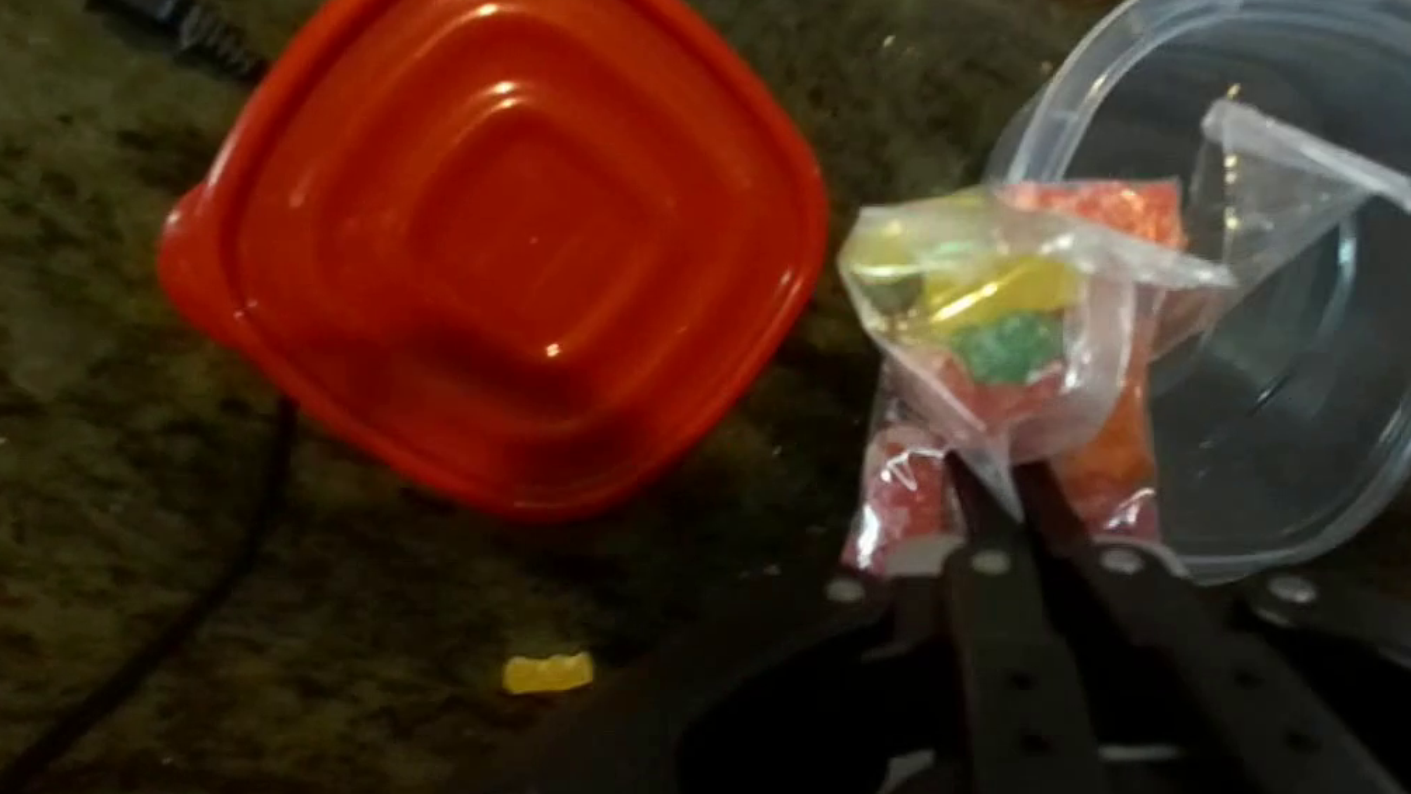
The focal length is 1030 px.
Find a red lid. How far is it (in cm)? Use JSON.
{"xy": [497, 228], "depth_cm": 29.8}
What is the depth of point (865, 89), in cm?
31.8
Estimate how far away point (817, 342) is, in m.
0.345
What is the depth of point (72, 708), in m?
0.328
